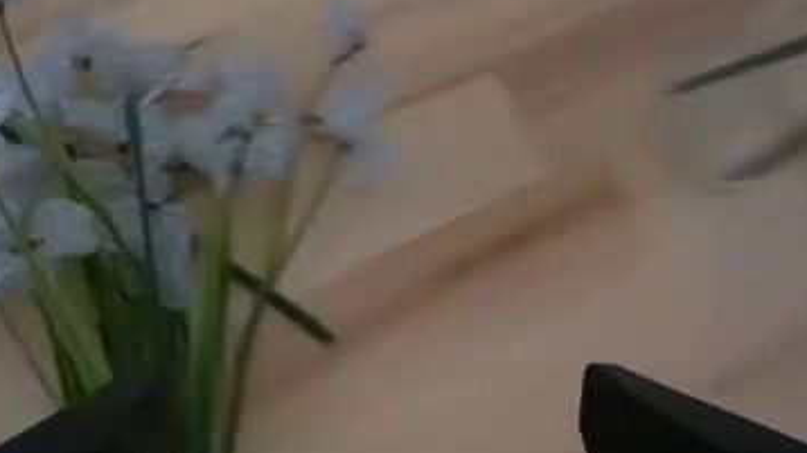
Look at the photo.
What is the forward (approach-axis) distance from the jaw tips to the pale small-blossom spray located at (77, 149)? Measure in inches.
5.4in

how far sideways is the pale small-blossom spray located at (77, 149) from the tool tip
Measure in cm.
left 8.7cm

